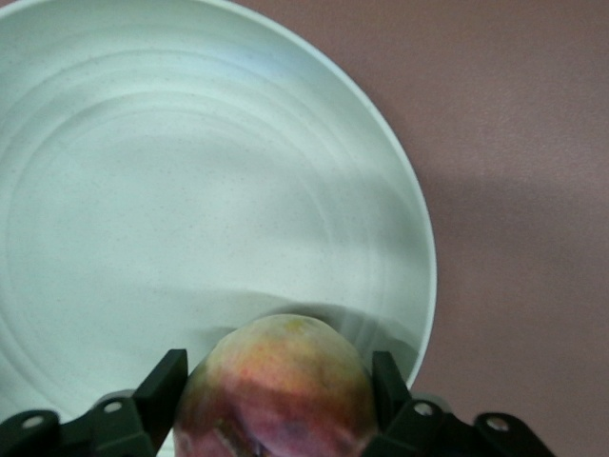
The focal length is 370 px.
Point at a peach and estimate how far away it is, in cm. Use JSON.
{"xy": [282, 389], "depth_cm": 12.0}
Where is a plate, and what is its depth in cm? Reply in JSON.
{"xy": [204, 181], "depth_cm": 16.2}
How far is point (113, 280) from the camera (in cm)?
17.3
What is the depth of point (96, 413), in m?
0.106
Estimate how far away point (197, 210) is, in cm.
16.5
